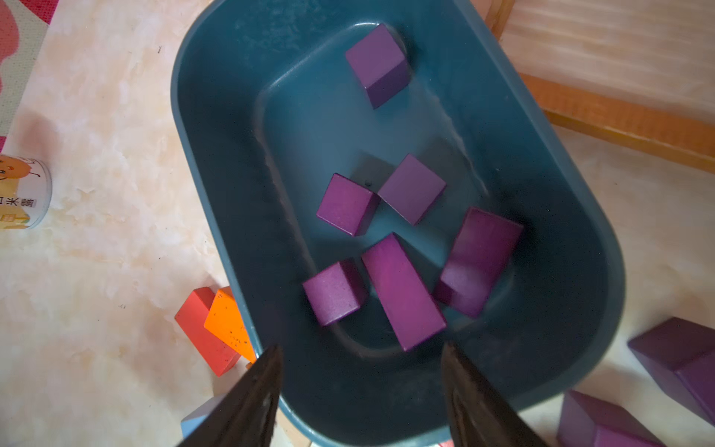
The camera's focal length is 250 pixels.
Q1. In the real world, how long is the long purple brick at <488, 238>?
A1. 57 mm

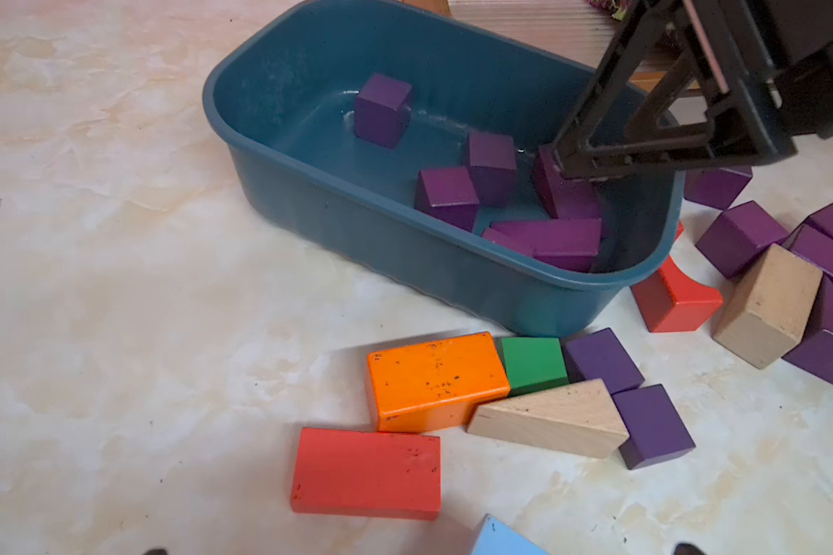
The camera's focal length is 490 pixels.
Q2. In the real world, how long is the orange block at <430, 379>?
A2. 59 mm

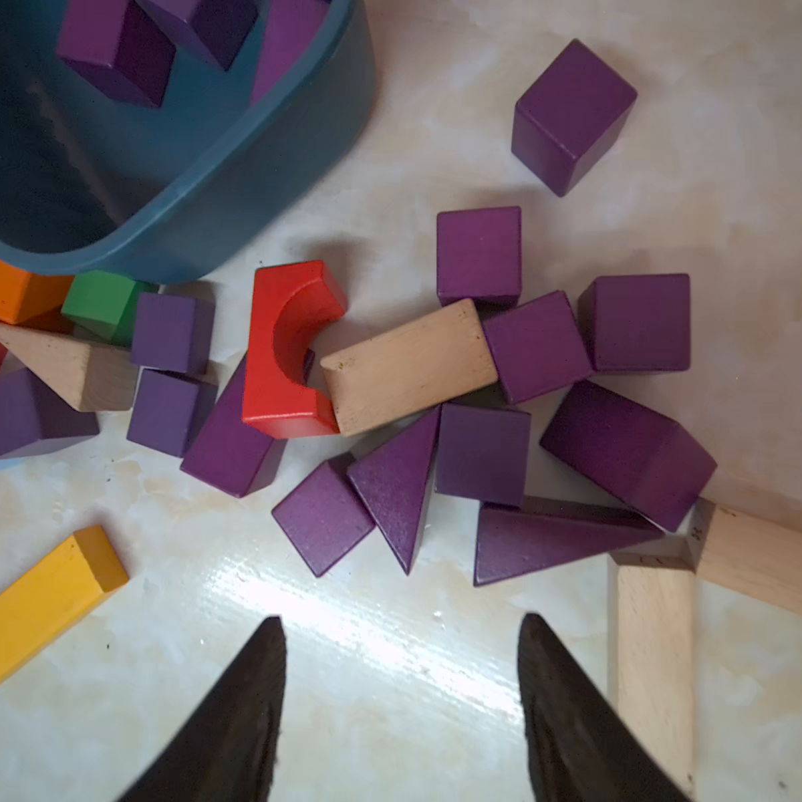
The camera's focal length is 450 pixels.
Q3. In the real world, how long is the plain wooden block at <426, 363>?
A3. 58 mm

